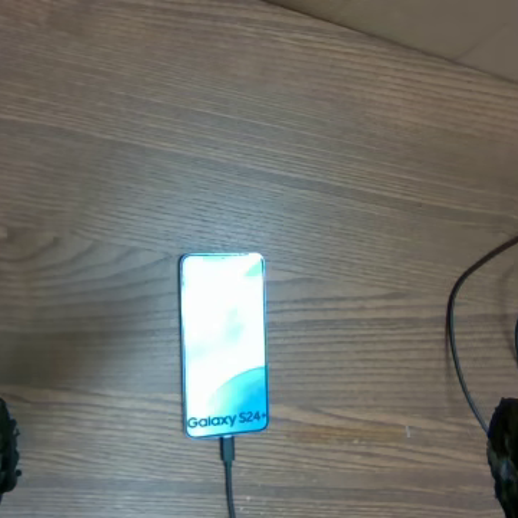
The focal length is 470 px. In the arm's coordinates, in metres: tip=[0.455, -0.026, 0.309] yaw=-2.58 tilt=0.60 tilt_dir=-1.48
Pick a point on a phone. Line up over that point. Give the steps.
Phone: pixel (223, 278)
Where the gripper would land: (128, 325)
Offset right in the image: about 0.081 m
Offset up in the image: about 0.040 m
Image right, in the arm's axes = (cos(yaw), sin(yaw)) = (cos(-2.58), sin(-2.58)) = (-0.846, -0.533)
Image up, in the arm's axes = (-sin(yaw), cos(yaw)) = (0.533, -0.846)
Move = offset right * image right + offset up * image up = 0.081 * (-0.846, -0.533) + 0.040 * (0.533, -0.846) = (-0.047, -0.077) m
New position = tip + move = (0.455, -0.026) + (-0.047, -0.077) = (0.408, -0.103) m
Length of the move = sqrt((-0.047)^2 + (-0.077)^2) = 0.090 m
Lined up already (within 0.02 m)? 0.090 >= 0.02, so no
